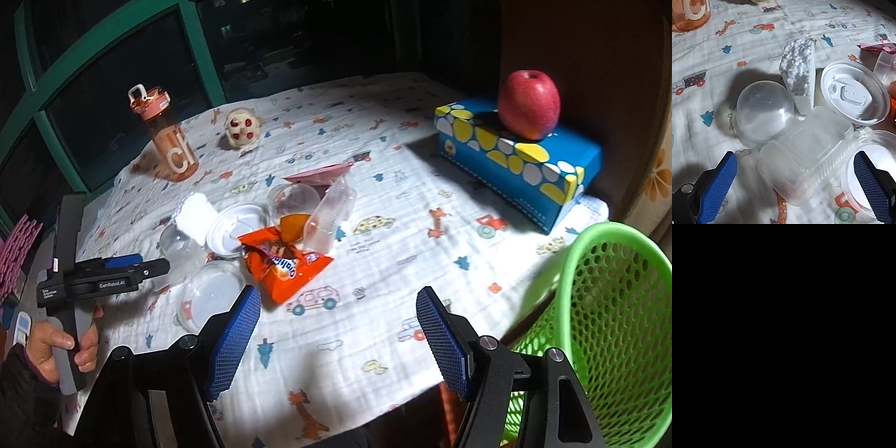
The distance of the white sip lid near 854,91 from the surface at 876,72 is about 4.8 cm.
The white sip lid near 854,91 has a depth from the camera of 20.7 cm.
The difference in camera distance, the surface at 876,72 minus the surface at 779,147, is 7.2 cm.
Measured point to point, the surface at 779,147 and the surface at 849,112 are 10.1 cm apart.
